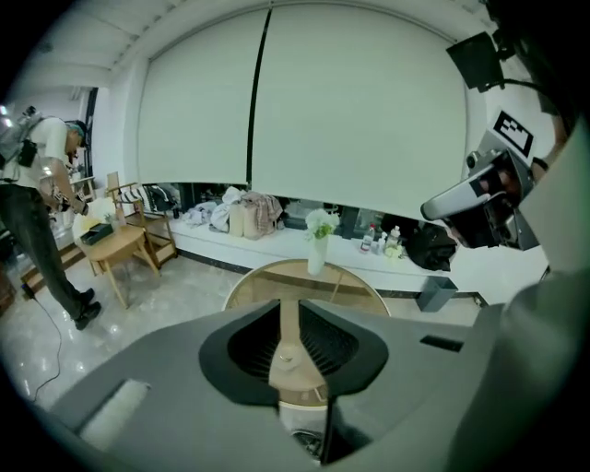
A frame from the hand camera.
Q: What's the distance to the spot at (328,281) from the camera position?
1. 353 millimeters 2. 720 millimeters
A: 2
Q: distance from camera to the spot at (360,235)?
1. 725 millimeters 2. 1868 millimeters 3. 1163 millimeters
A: 3
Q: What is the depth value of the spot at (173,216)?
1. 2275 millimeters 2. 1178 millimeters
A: 2
